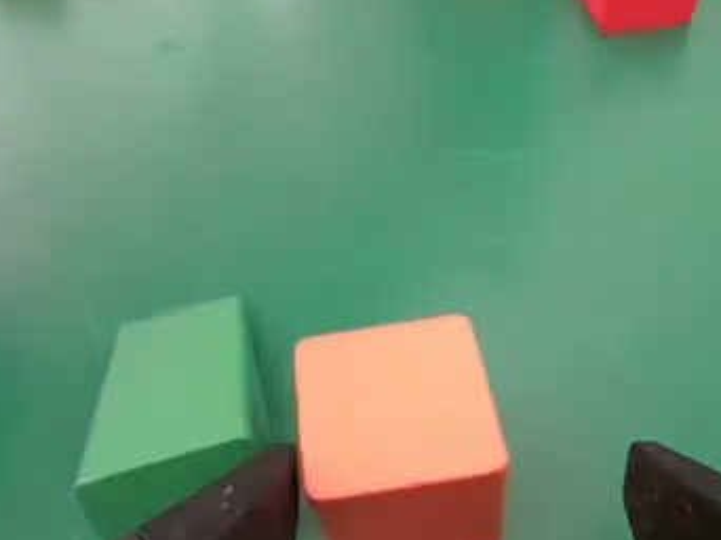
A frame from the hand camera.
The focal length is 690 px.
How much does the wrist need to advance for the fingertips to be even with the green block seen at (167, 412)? Around 1.3 centimetres
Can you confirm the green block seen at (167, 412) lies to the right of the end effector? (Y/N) N
